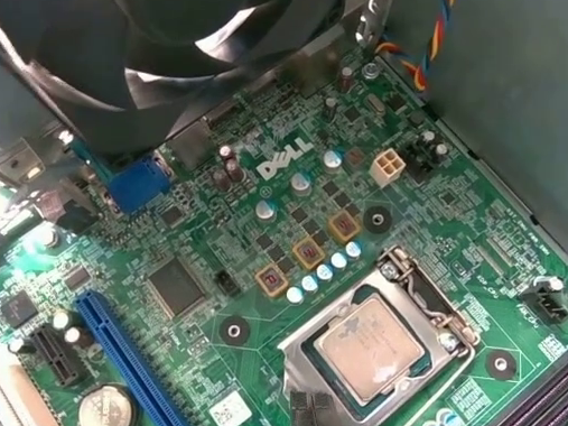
Can you tell if the green board at [201, 335] is closer to the camera than the spot at [366, 85]? Return a boolean.
true
What's the camera's distance to the cpu at [371, 346], in centimeters?
16.0 centimeters
Is the spot at [297, 132] more in the foreground than the spot at [64, 352]? Return a boolean.
false
Taking 8 centimeters as the threshold, is the spot at [418, 293] beyond it from the camera? Return a boolean.
true
Need depth of the spot at [374, 173] from the camera. Use centimeters.
18.2 centimeters
Please tell me the depth of the spot at [456, 339] as seen from the camera. Use centimeters.
16.5 centimeters
Straight-line distance, the green board at [201, 335] to the cpu at [371, 346], in centimeters?
6.5 centimeters
